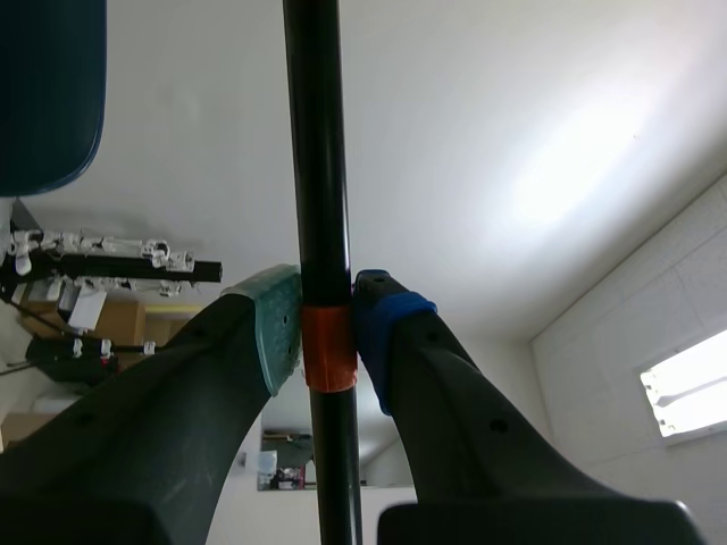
- the spot at column 608, row 52 compared to the spot at column 624, row 333, nearer: the spot at column 608, row 52
- the spot at column 57, row 233 z-depth: 1.51 m
- distance camera to the spot at column 328, row 120: 0.10 m
- range to the spot at column 259, row 303: 0.10 m
- the spot at column 200, row 127 distance from the spot at column 608, row 52: 1.14 m
- the spot at column 30, row 241 range from camera: 1.46 m
- the spot at column 200, row 127 distance from viewpoint: 1.28 m
